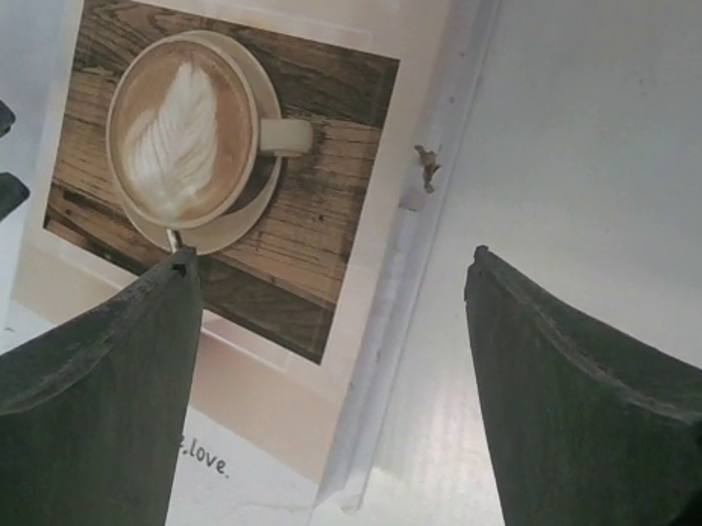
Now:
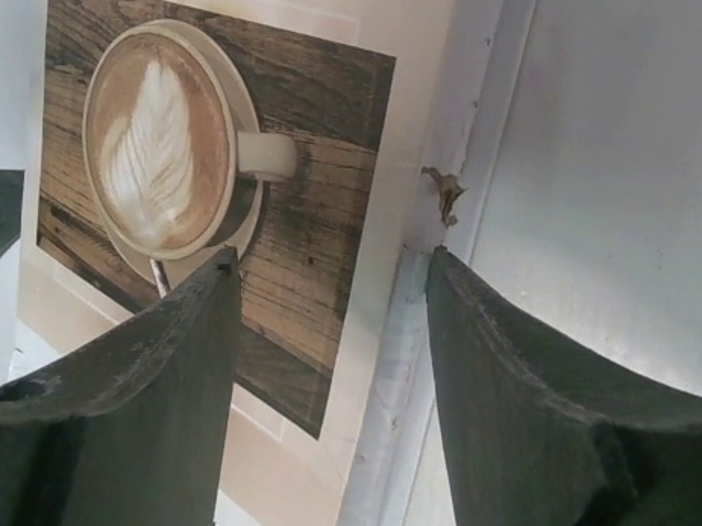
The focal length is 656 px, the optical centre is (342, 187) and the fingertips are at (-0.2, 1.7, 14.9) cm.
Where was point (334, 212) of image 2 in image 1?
[343, 178]
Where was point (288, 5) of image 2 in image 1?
[313, 21]
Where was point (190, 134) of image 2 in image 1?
[216, 122]
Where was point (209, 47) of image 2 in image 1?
[240, 52]
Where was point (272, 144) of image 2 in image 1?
[292, 127]
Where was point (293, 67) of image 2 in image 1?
[314, 67]
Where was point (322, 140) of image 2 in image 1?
[335, 122]
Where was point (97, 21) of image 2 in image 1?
[132, 31]
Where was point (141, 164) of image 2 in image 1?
[165, 149]
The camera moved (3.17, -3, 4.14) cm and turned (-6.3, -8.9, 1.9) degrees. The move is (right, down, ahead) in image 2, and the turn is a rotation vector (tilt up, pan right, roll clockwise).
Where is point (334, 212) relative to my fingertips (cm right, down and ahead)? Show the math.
Match in image 1: (343, 178)
Lens distortion: small
Corrected for the turn = (343, 178) rotated by (6.3, 8.9, -1.9) degrees = (445, 103)
Disparity in x = 445 - 334 = 111 px
Pixels from centre = 445 - 342 = 103 px
Depth = (focal length * move right - pixels from centre * move ahead) / disparity = (656 * 3.17 - 103 * 4.14) / 111 = (2079.52 - 426.42) / 111 = 1653.1 / 111 = 14.9 cm
Right of the camera = (x - centre x) * depth / focal length = (334 - 342) * 14.9 / 656 = -0.2 cm
Down from the camera = (y - centre y) * depth / focal length = (212 - 187) * 14.9 / 656 = 0.6 cm
From the fingertips = (right, down, depth) - fingertips = (-0.2, 0.6, 14.9) - (-0.2, 1.7, 14.9) = (0.0, -1.1, 0.0) cm
Is that point where the fingertips would close? maybe
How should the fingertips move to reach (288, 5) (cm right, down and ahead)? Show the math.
Match in image 1: (313, 21)
Lens distortion: small
Corrected for the turn = (313, 21) rotated by (6.3, 8.9, -1.9) degrees = (409, -60)
Disparity in x = 409 - 288 = 121 px
Pixels from centre = 409 - 342 = 67 px
Depth = (focal length * move right - pixels from centre * move ahead) / disparity = (656 * 3.17 - 67 * 4.14) / 121 = (2079.52 - 277.38) / 121 = 1802.14 / 121 = 14.9 cm
Right of the camera = (x - centre x) * depth / focal length = (288 - 342) * 14.9 / 656 = -1.2 cm
Down from the camera = (y - centre y) * depth / focal length = (5 - 187) * 14.9 / 656 = -4.1 cm
From the fingertips = (right, down, depth) - fingertips = (-1.2, -4.1, 14.9) - (-0.2, 1.7, 14.9) = (-1.0, -5.8, 0.0) cm
Is that point where the fingertips would close? no
